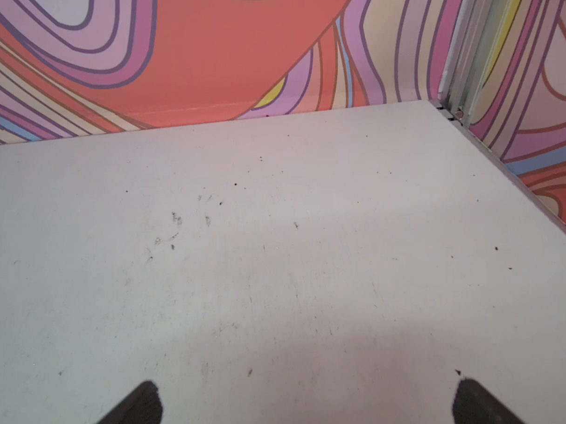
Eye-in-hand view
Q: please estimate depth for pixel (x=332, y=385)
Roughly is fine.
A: 0.17 m
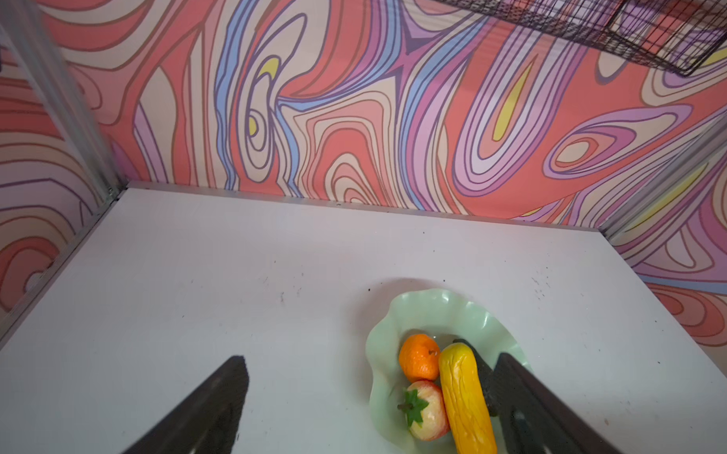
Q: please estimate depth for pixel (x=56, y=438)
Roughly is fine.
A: 0.28 m
